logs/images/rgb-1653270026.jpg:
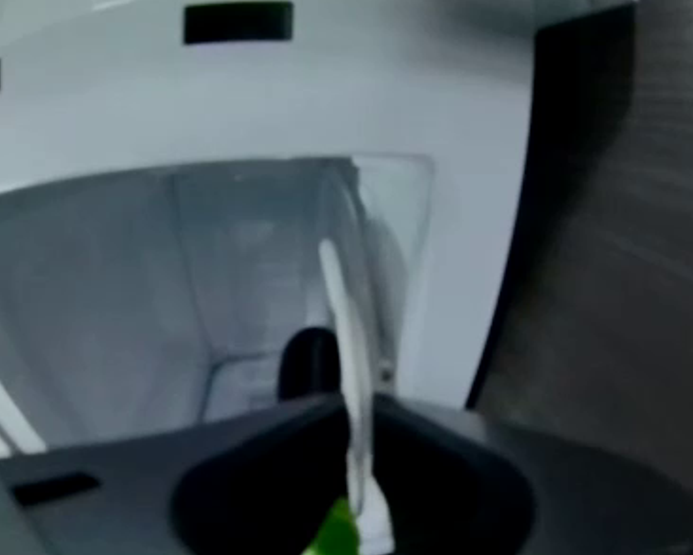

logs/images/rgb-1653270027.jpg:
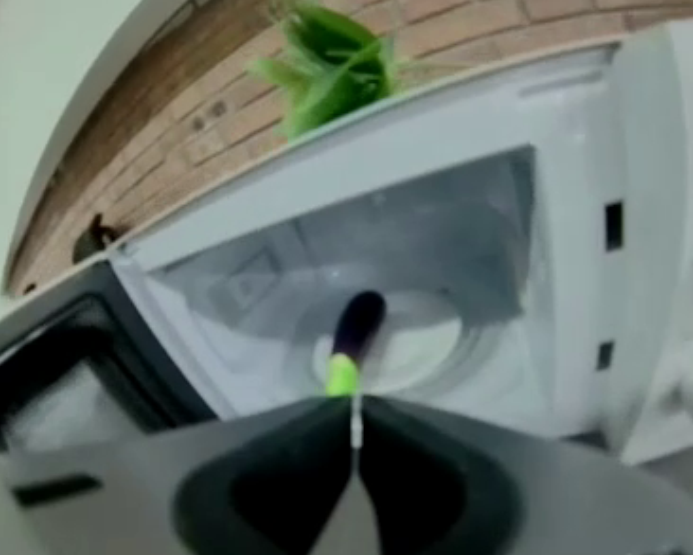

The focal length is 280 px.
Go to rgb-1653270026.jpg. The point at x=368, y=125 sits 2.4 inches from the camera.
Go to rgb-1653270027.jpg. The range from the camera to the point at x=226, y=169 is 22.2 inches.
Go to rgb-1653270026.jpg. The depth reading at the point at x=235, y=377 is 15.1 inches.
